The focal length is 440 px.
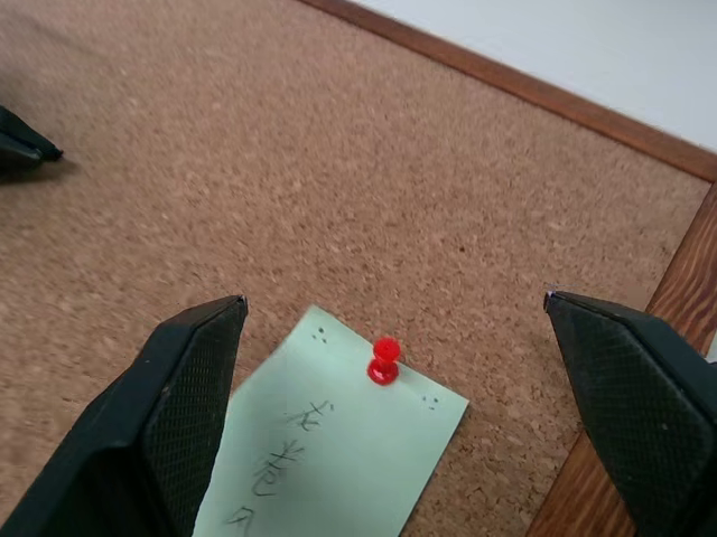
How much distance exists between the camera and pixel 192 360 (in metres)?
0.073

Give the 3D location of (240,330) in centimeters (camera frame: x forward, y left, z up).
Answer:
(10.2, 2.6, -1.4)

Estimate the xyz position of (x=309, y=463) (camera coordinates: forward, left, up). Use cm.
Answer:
(10.3, 1.0, -4.6)

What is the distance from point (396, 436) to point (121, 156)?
14.1cm

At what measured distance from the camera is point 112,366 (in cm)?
11.6

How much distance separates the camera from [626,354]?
73 millimetres

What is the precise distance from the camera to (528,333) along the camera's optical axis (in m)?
0.126

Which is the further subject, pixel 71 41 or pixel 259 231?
pixel 71 41

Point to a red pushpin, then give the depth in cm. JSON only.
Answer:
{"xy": [384, 360], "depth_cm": 10.8}

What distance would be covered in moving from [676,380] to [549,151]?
132 millimetres

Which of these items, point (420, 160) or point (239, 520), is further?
point (420, 160)

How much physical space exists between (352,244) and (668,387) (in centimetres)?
9.6

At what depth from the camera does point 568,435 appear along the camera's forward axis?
0.358 ft

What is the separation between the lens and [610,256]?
144mm

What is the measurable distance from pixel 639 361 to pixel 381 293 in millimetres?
73

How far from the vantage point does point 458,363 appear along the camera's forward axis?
0.120 metres

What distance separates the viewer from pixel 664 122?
20.4 centimetres

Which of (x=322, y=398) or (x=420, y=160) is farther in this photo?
(x=420, y=160)
